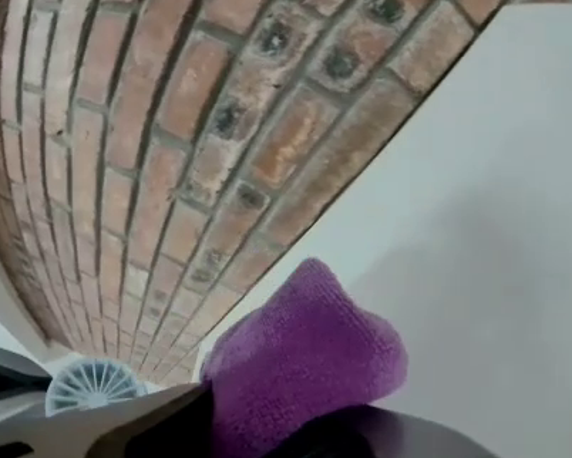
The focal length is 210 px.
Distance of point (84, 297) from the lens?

40.2cm

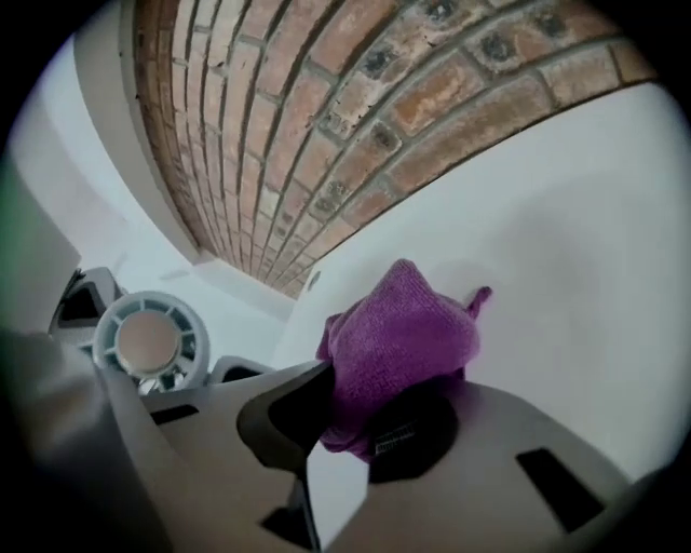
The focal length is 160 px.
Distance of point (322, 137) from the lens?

19.3cm

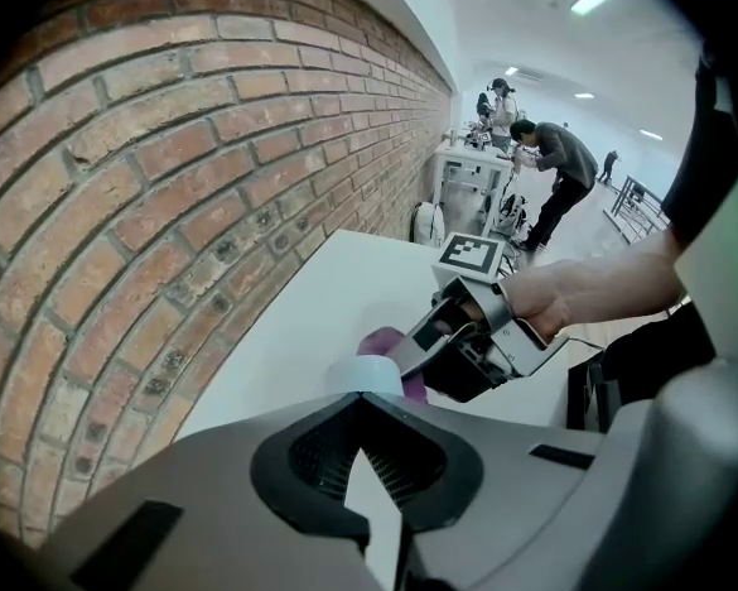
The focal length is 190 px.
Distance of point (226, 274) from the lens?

27.9cm

